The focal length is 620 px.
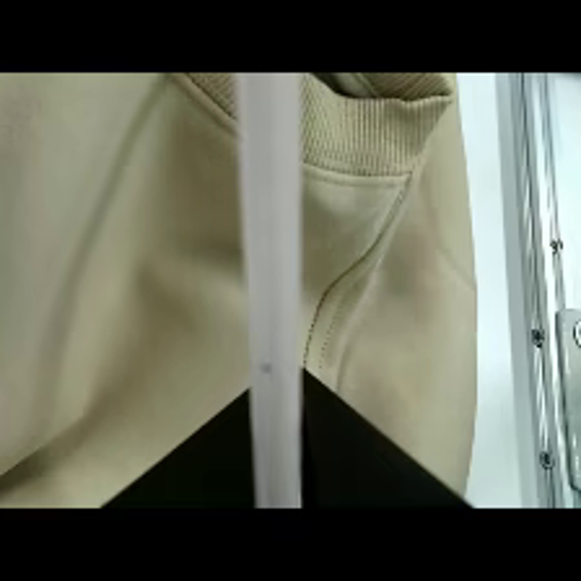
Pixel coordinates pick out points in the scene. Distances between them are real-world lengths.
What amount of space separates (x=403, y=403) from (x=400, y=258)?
2.87 inches

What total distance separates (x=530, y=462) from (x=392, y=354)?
0.369 ft

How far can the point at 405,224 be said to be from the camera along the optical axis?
0.32 metres

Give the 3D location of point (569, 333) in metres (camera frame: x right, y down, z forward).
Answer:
(0.171, 0.019, 0.357)

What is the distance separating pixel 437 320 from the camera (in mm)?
309

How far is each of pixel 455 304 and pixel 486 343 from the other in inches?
1.95

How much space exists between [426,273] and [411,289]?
13mm

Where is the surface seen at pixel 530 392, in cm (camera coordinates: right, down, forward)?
(14.6, 5.2, 35.0)

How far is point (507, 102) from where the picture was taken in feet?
1.29

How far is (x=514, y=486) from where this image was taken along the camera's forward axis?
0.34 meters

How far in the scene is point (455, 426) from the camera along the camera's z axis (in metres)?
0.29

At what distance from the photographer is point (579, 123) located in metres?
0.41

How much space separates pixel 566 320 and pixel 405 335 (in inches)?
4.68

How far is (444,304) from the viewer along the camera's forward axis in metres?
0.31

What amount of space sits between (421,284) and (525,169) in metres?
0.13

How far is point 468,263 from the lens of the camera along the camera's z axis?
33.0 centimetres

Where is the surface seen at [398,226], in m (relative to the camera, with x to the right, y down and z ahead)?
(0.064, -0.037, 0.315)

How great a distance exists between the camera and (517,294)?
0.36 metres
